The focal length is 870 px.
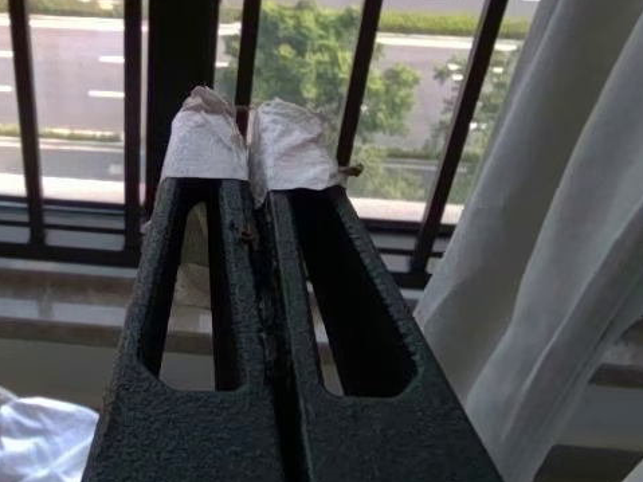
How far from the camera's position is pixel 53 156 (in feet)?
3.77

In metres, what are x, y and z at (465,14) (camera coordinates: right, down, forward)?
(0.158, -0.255, 1.004)

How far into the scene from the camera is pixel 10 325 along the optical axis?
45.99 inches

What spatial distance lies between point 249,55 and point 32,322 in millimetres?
477

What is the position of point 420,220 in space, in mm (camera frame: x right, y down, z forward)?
(128, -29, 1224)

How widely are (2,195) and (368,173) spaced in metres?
0.51

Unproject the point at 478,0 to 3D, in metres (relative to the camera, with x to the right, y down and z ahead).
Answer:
(0.170, -0.266, 0.992)

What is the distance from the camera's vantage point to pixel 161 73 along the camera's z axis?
104.0 cm

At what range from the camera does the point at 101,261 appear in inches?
47.48

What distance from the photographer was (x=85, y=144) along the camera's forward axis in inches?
44.91

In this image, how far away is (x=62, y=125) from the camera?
3.649ft

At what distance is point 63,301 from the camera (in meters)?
1.20

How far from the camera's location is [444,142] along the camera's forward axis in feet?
3.67

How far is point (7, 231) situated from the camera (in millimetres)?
1181
